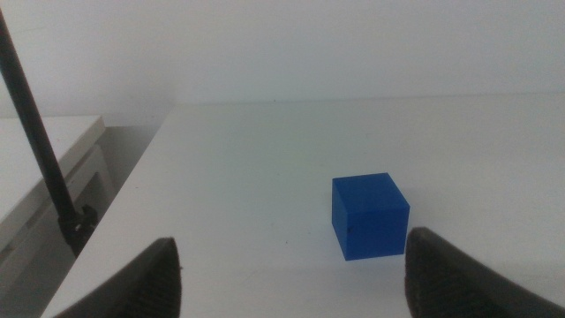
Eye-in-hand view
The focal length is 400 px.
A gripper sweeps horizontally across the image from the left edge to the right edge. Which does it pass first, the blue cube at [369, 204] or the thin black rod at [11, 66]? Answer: the thin black rod
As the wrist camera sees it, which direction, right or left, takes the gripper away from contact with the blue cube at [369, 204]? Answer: left
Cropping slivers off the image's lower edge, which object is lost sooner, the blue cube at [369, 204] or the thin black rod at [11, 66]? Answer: the blue cube
